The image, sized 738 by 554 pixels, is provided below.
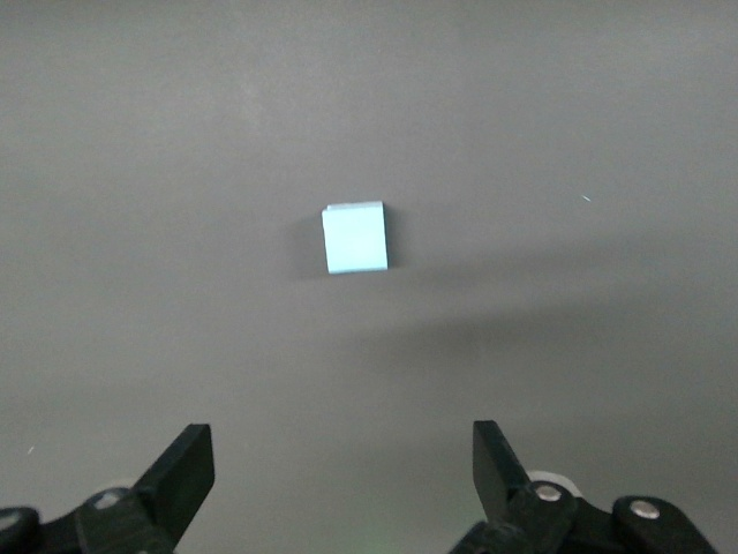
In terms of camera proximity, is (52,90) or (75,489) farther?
(75,489)

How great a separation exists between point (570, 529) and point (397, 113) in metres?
0.42

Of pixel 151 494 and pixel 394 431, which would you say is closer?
pixel 151 494

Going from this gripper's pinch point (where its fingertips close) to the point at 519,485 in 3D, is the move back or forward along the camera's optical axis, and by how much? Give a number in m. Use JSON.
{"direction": "back", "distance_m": 0.052}

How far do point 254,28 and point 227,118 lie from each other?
0.09 m

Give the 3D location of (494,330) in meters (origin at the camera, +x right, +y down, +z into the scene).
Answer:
(0.138, 0.055, 0.509)

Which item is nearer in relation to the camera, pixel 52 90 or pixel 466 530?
pixel 52 90

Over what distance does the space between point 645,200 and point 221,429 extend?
547mm

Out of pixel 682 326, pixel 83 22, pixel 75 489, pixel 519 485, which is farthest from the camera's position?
pixel 75 489

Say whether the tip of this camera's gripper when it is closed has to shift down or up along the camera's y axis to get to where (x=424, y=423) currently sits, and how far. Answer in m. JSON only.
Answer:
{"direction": "down", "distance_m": 0.107}

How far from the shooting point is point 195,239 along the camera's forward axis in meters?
0.48

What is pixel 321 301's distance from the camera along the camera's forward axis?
501mm

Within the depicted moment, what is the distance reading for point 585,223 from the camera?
1.579ft

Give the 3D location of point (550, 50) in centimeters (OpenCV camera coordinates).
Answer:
(17.7, -23.0, 44.0)

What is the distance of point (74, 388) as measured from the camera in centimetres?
52.4

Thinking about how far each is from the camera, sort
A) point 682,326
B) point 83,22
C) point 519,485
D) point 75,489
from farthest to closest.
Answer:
point 75,489, point 682,326, point 83,22, point 519,485

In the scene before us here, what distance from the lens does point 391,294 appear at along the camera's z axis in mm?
500

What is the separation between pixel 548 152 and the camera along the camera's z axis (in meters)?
0.46

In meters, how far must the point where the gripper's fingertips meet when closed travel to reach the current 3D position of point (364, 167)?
0.35

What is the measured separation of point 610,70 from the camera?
0.45m

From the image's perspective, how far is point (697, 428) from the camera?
1.771 ft

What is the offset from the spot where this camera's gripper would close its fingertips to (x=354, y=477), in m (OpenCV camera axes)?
(-0.012, 0.180, 0.389)

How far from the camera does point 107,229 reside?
0.48m

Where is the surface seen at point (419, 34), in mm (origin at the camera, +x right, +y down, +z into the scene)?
(46, -244, 436)

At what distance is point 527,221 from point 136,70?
43.0 cm

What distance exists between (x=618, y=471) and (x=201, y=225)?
57.9 cm

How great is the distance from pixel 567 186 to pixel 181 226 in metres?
0.41
